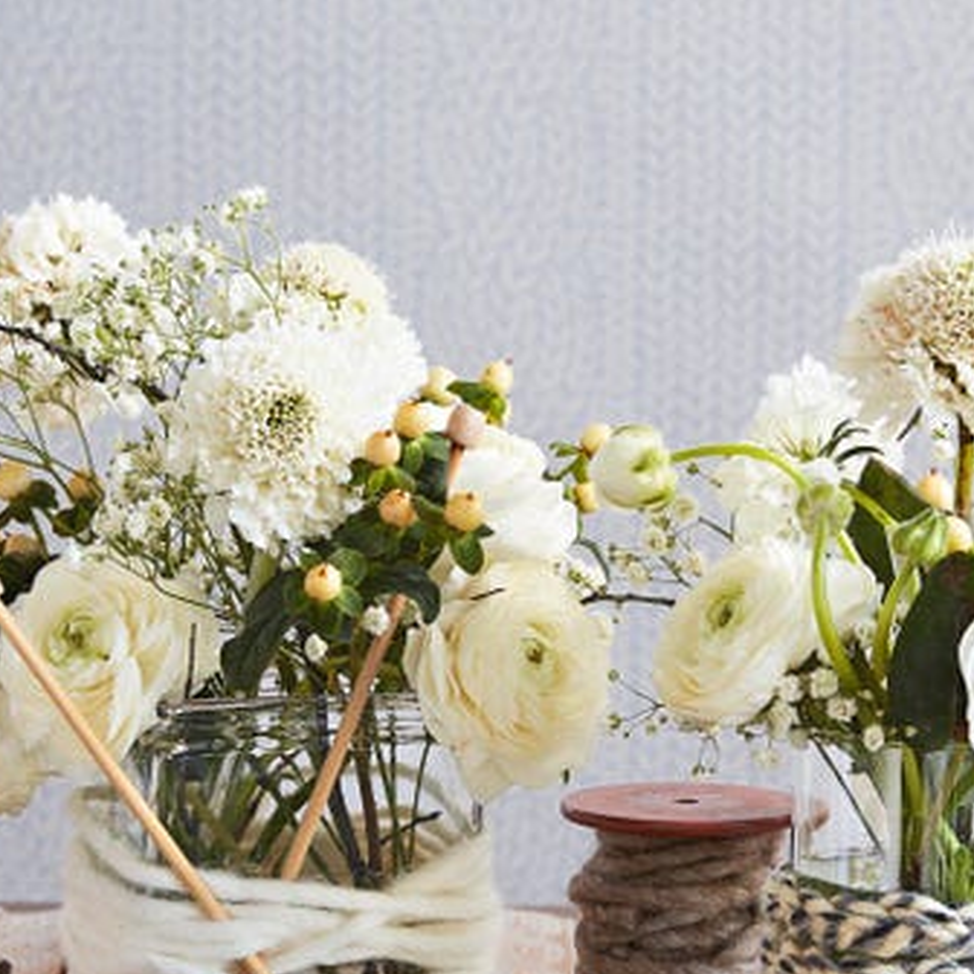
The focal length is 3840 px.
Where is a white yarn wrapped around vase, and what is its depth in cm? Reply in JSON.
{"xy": [282, 926], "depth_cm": 105.9}
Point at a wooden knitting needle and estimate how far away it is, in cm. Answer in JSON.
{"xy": [311, 821], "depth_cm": 106.6}
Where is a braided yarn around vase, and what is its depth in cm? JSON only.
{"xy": [949, 955], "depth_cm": 101.5}
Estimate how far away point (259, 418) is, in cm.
101.4
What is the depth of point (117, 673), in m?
1.042
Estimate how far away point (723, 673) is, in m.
1.015
